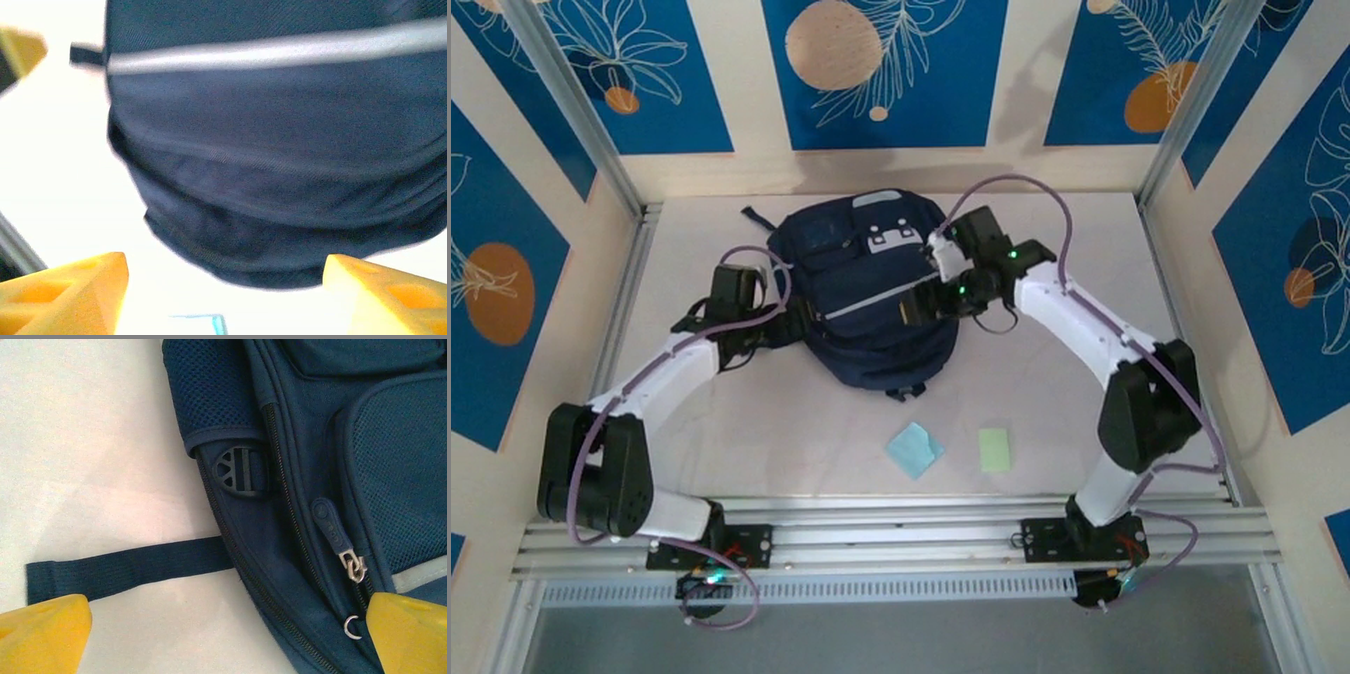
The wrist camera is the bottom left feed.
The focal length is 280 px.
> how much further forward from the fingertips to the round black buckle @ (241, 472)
3.4 inches
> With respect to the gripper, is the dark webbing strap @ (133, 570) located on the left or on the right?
left
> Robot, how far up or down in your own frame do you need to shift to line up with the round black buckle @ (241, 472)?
up by 0.8 inches
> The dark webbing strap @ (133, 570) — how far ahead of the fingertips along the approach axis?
2.9 inches
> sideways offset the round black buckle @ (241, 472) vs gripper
right by 0.3 inches
